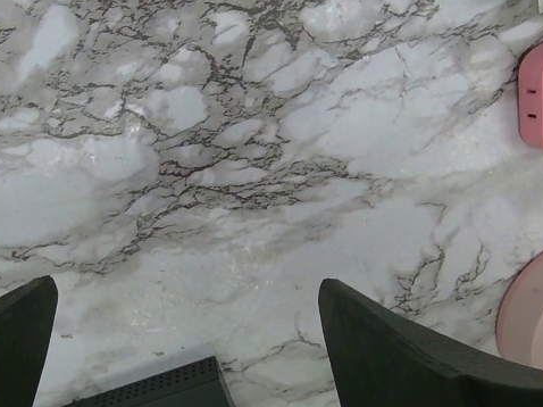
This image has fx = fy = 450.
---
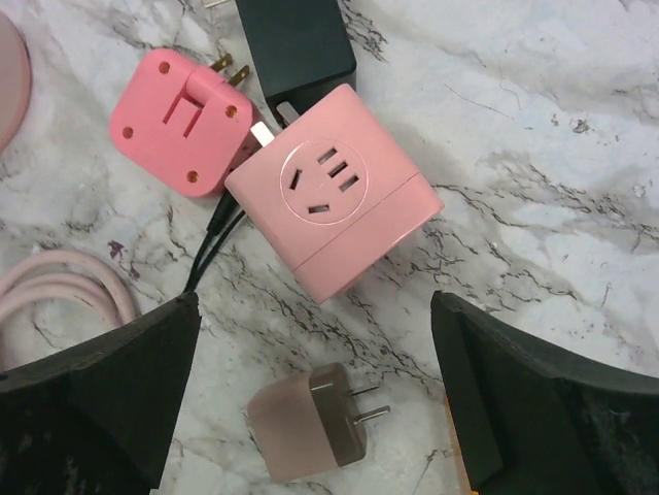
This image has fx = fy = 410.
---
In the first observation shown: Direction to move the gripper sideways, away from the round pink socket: left.
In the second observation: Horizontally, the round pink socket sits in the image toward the left.
